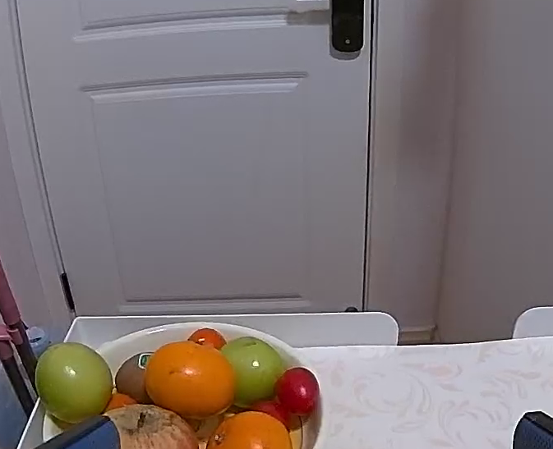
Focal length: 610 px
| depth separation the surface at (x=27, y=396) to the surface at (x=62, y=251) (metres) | 0.79 |
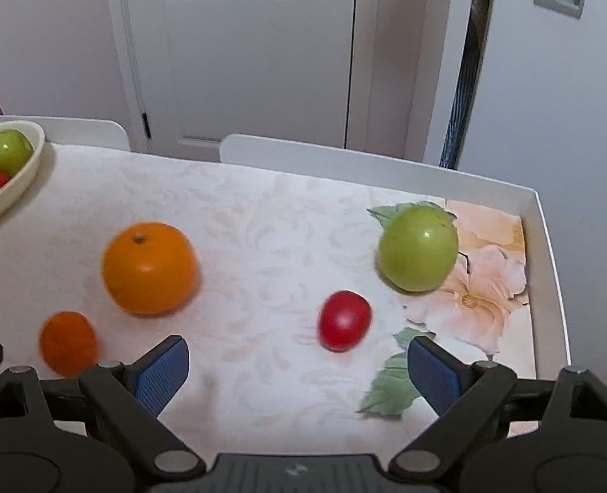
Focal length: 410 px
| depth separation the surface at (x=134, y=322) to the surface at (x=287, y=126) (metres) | 1.06 |
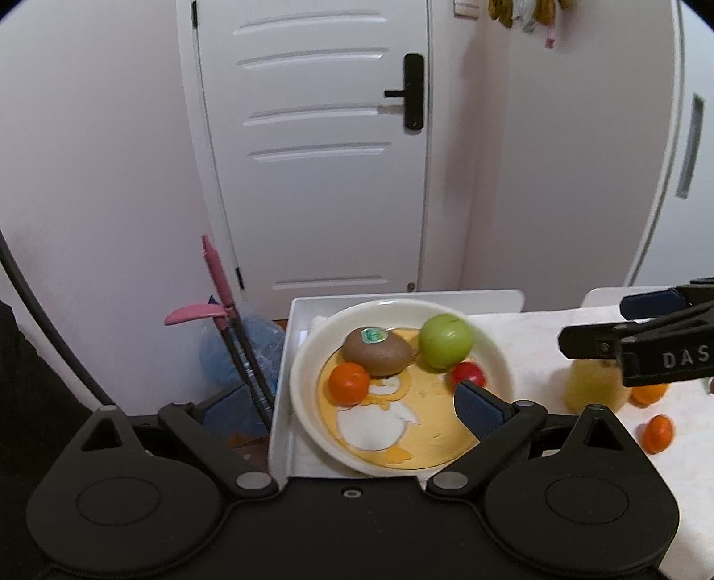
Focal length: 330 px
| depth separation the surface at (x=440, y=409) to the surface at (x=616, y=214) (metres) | 0.17 |
